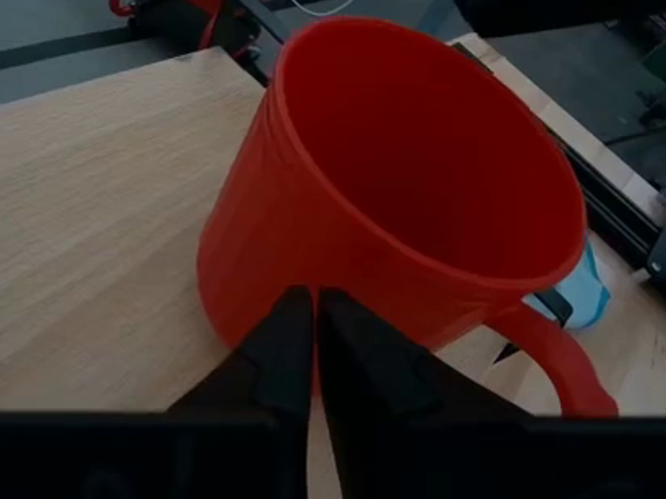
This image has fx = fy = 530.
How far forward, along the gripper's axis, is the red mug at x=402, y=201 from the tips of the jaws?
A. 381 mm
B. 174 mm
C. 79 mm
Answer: C.
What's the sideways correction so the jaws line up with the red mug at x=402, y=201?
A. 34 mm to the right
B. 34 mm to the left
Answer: A.
